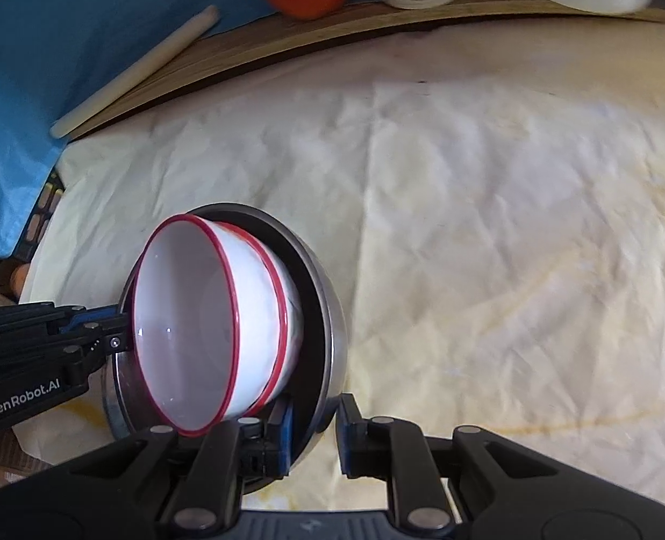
> Verify: the point at <269, 257> has smaller depth from the camera than the point at <380, 290>.
yes
> What's the camera depth reading for the point at <548, 461>?
6.6 cm
> distance from camera to the point at <272, 173>?
30.3 cm
> What's the camera depth reading for the point at <478, 444>?
7.8 cm
> What is the distance between the camera and the point at <50, 440>?
29.0 cm
> Say how far the point at <272, 173> is from the point at <269, 257>.
18.9 cm
> depth of the point at <359, 131>
28.4 cm
> What distance separates the point at <478, 444> from the point at <359, 131>?
25.0 cm
